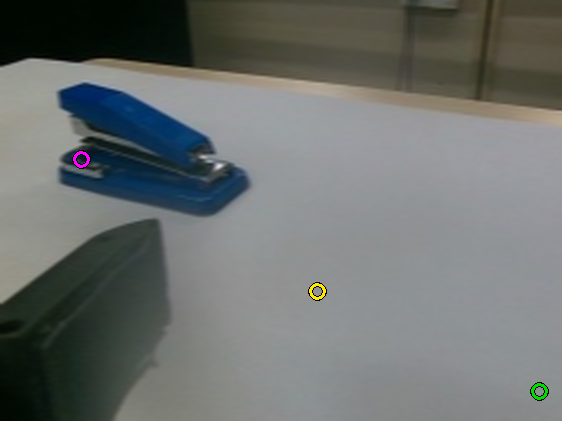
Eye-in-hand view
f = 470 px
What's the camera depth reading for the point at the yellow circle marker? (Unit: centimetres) 23
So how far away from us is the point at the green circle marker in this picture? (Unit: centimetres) 17
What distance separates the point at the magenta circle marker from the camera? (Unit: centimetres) 34
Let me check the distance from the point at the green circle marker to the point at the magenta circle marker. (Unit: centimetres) 31
